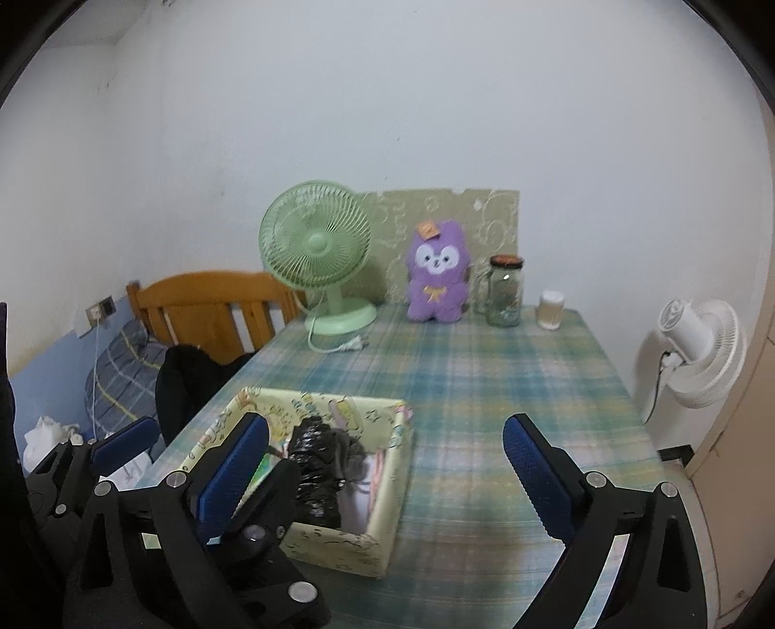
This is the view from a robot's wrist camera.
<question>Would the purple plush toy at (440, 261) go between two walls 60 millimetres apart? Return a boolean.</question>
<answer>false</answer>
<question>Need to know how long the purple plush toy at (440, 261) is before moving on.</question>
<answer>216 millimetres</answer>
